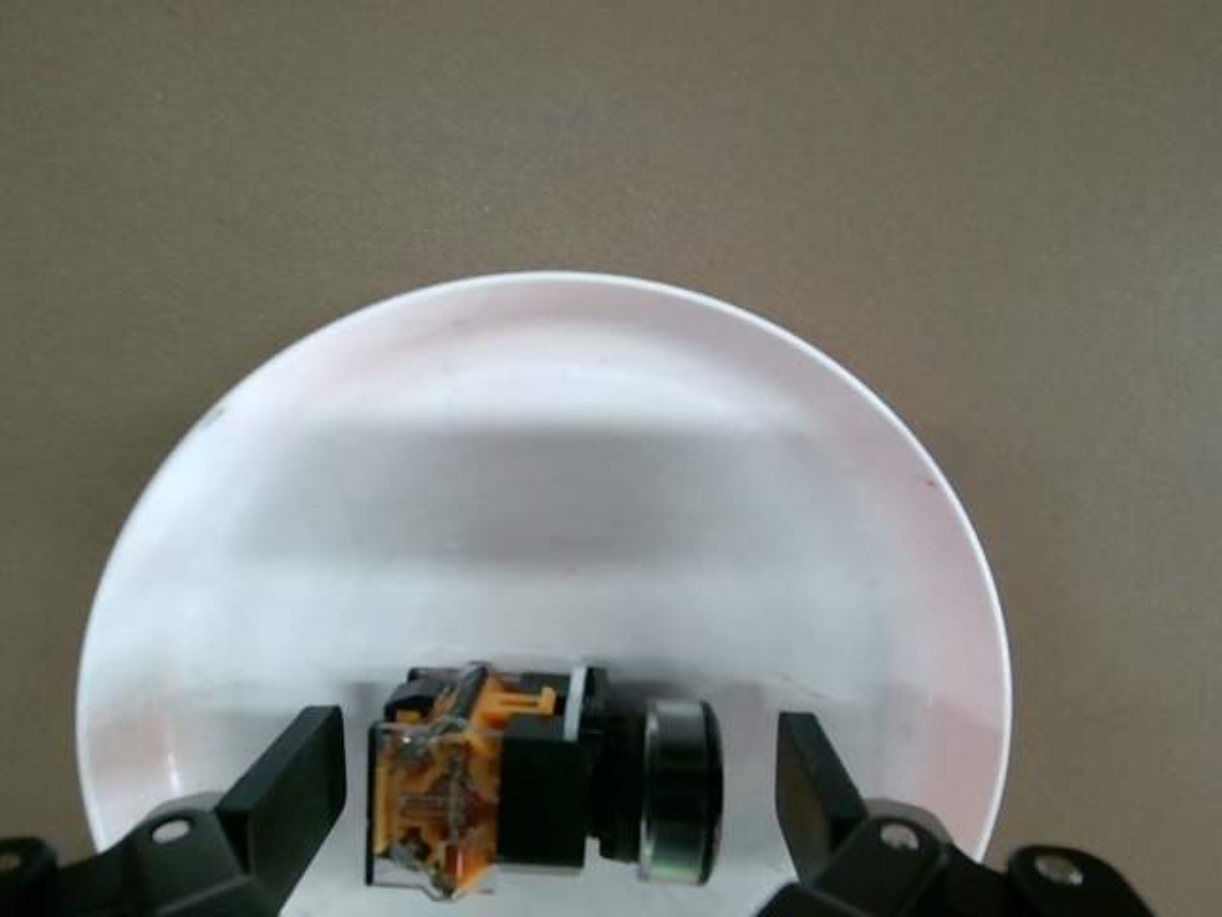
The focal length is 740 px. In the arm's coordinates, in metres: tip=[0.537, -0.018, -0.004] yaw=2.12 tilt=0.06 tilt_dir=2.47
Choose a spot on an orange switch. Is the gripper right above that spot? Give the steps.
Orange switch: pixel (545, 772)
Spot straight below the gripper: (566, 730)
Offset right in the image ~ -0.003 m
Offset up in the image ~ 0.004 m
Image right, in the arm's axes = (cos(yaw), sin(yaw)) = (cos(2.12), sin(2.12)) = (-0.522, 0.853)
Image up, in the arm's axes = (-sin(yaw), cos(yaw)) = (-0.853, -0.522)
Move = offset right * image right + offset up * image up = -0.003 * (-0.522, 0.853) + 0.004 * (-0.853, -0.522) = (-0.002, -0.005) m
Target = tip + move = (0.537, -0.018) + (-0.002, -0.005) = (0.535, -0.023) m
Distance to move = sqrt((-0.002)**2 + (-0.005)**2) = 0.005 m
Lined up (within 0.02 m)? 0.005 < 0.02, so yes
